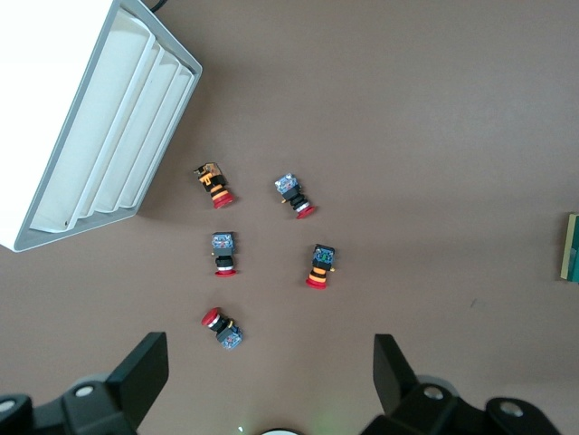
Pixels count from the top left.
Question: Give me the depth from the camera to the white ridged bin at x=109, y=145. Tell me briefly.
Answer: Depth: 421 mm.

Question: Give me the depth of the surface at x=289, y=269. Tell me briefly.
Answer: Depth: 654 mm.

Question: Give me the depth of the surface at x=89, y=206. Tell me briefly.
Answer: Depth: 477 mm.

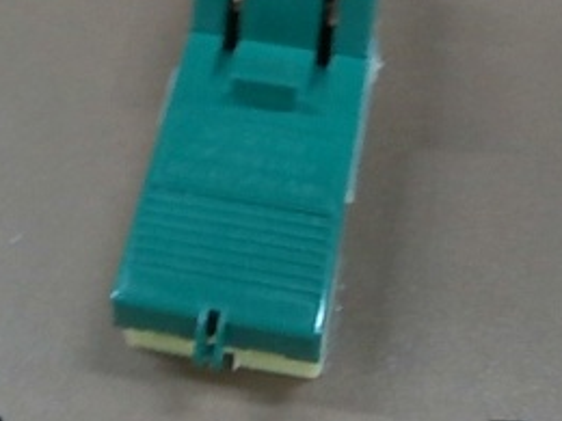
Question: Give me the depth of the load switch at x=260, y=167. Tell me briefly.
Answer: Depth: 180 mm.

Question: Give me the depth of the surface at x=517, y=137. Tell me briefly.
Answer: Depth: 220 mm.

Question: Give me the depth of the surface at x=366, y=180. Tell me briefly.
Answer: Depth: 214 mm.

